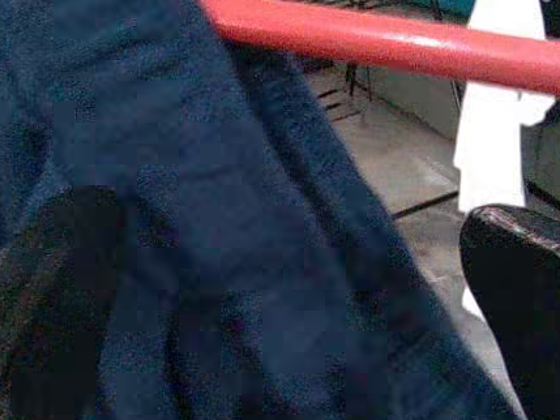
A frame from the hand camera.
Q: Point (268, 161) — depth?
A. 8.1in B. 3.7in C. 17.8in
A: B.
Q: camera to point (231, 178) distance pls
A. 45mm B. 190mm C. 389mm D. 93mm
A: D.
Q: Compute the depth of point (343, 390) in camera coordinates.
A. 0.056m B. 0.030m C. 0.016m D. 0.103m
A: D.
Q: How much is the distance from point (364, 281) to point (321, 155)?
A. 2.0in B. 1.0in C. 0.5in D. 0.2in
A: B.
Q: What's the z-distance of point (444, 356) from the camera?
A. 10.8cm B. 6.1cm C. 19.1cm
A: A.
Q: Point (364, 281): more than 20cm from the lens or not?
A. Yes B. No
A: B.
